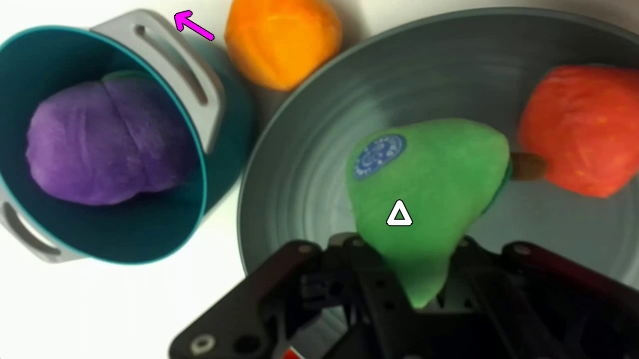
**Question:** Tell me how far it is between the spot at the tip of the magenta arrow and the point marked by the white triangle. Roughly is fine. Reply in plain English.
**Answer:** 0.18 m or so.

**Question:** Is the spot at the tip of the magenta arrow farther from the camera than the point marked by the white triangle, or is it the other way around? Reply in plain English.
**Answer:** The spot at the tip of the magenta arrow, it's more distant.

